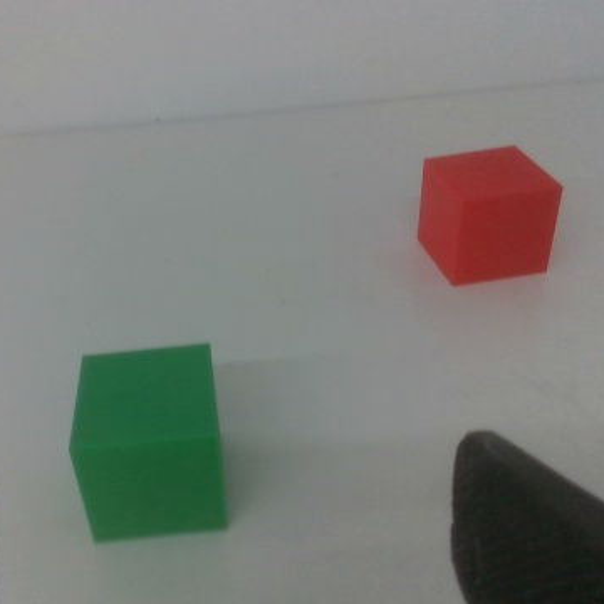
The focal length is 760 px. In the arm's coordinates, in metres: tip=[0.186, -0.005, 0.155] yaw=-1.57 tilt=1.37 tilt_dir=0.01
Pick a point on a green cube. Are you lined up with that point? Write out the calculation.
Green cube: pixel (146, 460)
Going straight down, the gripper lands: below the picture
Gap right in the picture ≈ -0.034 m
Gap up in the picture ≈ 0.105 m
Picture right, in the arm's axes = (cos(yaw), sin(yaw)) = (cos(-1.57), sin(-1.57)) = (0.001, -1.000)
Picture up, in the arm's axes = (-sin(yaw), cos(yaw)) = (1.000, 0.001)
Move = gap right × picture right + gap up × picture up = -0.034 × (0.001, -1.000) + 0.105 × (1.000, 0.001) = (0.105, 0.034) m
New position = tip + move = (0.186, -0.005) + (0.105, 0.034) = (0.291, 0.029) m
Length of the move = √(0.105² + 0.034²) = 0.110 m
Lined up (within 0.02 m)? 0.110 ≥ 0.02, so no
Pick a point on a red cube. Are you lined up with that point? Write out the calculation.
Red cube: pixel (490, 193)
Going straight down, the gripper lands: below the picture
Gap right in the picture ≈ 0.130 m
Gap up in the picture ≈ 0.252 m
Picture right, in the arm's axes = (cos(yaw), sin(yaw)) = (cos(-1.57), sin(-1.57)) = (0.001, -1.000)
Picture up, in the arm's axes = (-sin(yaw), cos(yaw)) = (1.000, 0.001)
Move = gap right × picture right + gap up × picture up = 0.130 × (0.001, -1.000) + 0.252 × (1.000, 0.001) = (0.252, -0.130) m
New position = tip + move = (0.186, -0.005) + (0.252, -0.130) = (0.438, -0.135) m
Length of the move = √(0.252² + (-0.130)²) = 0.284 m
Lined up (within 0.02 m)? 0.284 ≥ 0.02, so no
